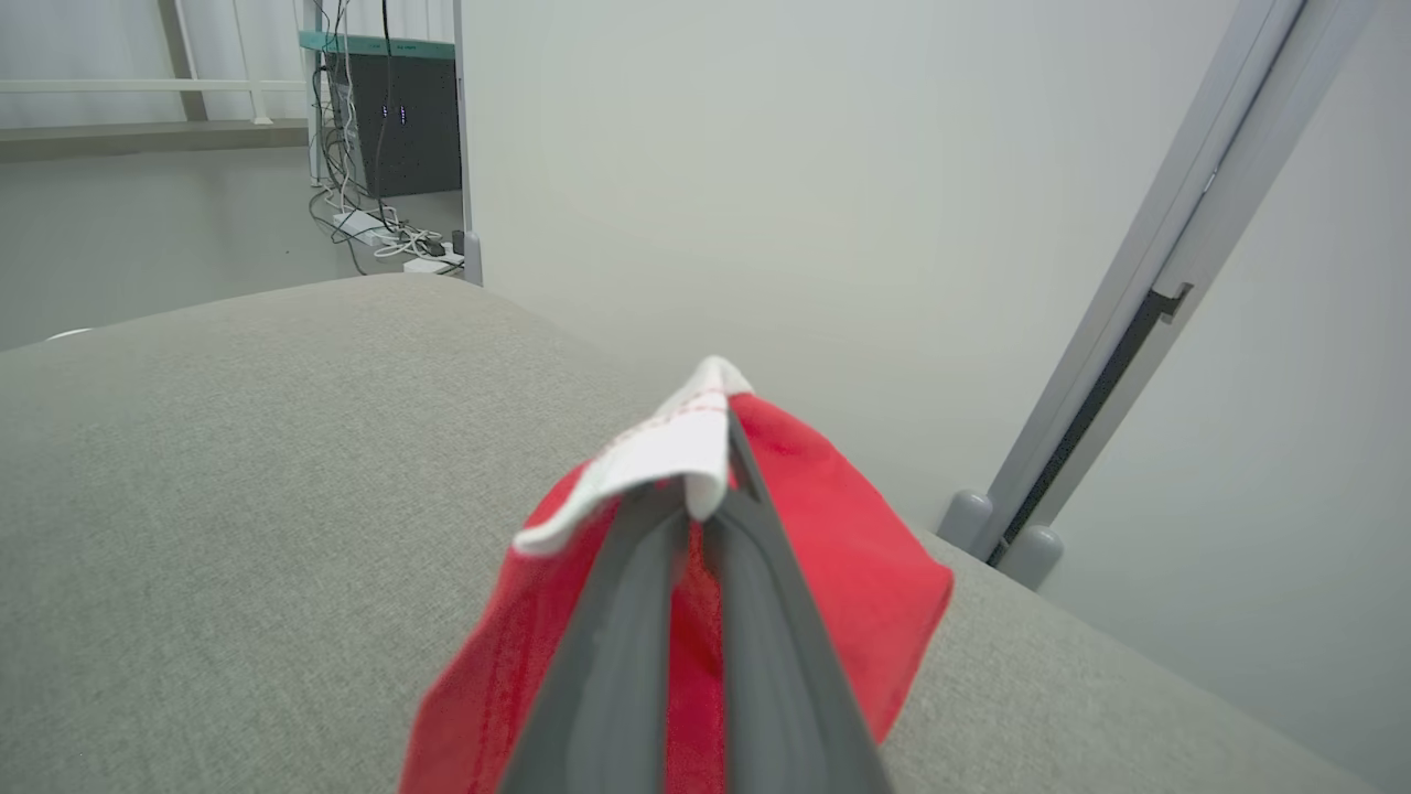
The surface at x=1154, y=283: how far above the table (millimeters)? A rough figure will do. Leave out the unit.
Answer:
127
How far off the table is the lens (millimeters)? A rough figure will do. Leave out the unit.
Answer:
209
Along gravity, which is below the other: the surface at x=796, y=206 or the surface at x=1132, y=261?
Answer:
surface at x=796, y=206
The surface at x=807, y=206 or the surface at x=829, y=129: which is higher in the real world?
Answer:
surface at x=829, y=129
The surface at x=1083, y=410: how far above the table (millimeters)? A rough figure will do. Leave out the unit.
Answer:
0
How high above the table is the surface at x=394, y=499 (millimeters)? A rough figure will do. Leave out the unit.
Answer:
0
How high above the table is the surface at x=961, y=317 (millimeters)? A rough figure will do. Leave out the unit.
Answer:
49
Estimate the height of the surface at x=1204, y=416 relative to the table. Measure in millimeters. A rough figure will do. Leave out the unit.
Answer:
41
